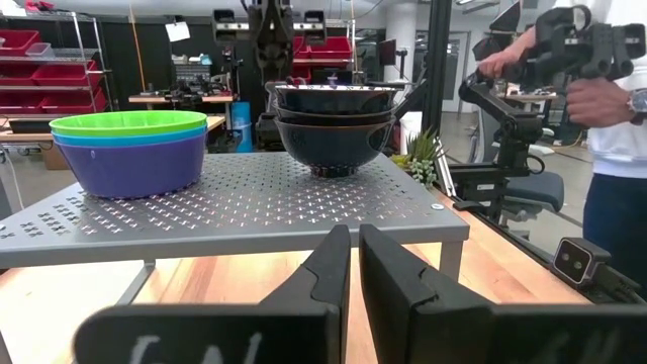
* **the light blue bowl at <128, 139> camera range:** 23.7 cm
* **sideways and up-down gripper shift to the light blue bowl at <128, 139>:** 15.5 cm to the left / 0.6 cm up
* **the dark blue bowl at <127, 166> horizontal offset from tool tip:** 16.1 cm to the left
